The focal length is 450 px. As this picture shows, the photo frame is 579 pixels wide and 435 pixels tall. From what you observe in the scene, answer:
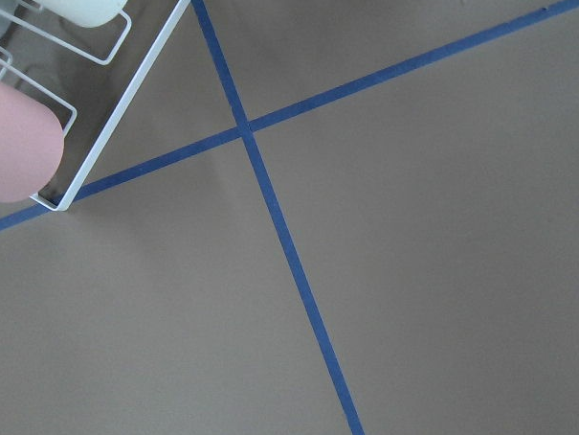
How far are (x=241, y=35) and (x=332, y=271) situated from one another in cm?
21.3

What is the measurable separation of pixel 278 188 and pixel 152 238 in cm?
11.6

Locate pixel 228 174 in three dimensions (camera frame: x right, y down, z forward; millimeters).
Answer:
(-52, -36, 377)

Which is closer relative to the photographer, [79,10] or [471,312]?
[79,10]

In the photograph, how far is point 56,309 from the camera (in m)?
0.384

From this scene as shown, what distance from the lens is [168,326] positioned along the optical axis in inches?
14.96

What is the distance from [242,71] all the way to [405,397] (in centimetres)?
30.5

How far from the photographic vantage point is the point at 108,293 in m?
0.382

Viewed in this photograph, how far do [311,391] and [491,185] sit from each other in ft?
0.747

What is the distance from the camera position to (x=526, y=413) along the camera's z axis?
367 millimetres

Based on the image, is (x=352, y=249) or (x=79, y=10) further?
(x=352, y=249)

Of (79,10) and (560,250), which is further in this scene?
(560,250)

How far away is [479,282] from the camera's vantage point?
368 millimetres

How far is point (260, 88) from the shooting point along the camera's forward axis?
1.233 feet

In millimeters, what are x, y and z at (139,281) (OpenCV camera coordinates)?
(-128, 54, 381)

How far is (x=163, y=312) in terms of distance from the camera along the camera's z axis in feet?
1.247

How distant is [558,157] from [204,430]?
373 mm

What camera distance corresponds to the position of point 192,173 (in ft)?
1.242

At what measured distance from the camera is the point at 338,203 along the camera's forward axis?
37.3 cm

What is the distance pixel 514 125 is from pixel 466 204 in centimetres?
7.6

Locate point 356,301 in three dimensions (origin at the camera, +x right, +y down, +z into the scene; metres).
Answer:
(0.056, 0.070, 0.373)
